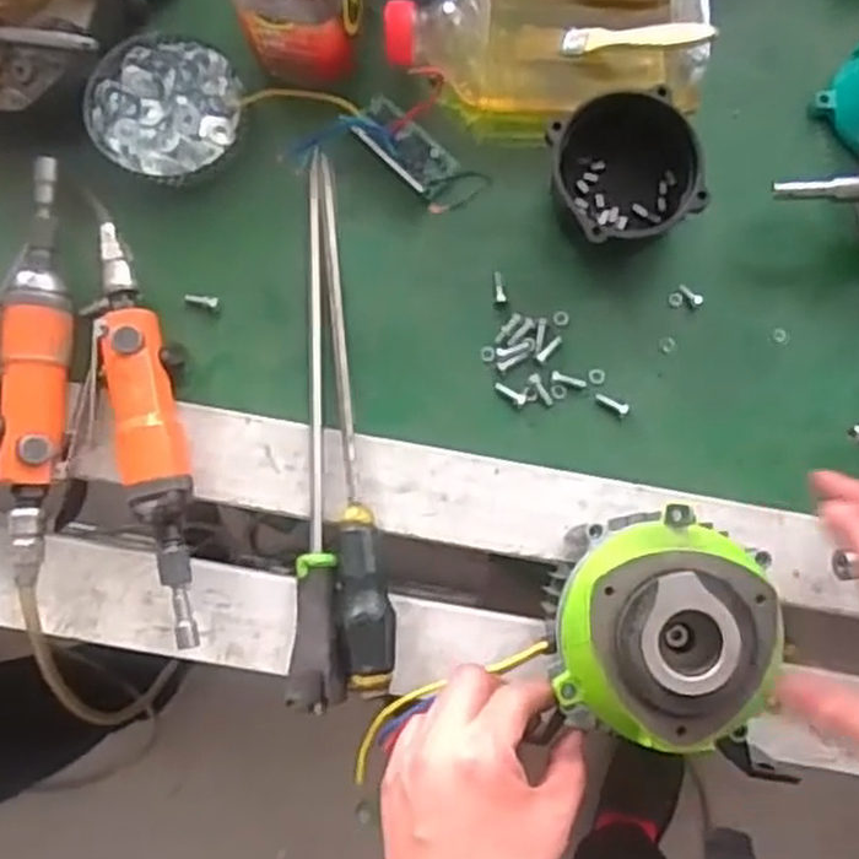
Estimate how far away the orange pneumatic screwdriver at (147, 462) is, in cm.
58.6
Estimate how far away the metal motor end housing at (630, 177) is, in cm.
60.6
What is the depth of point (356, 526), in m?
0.582
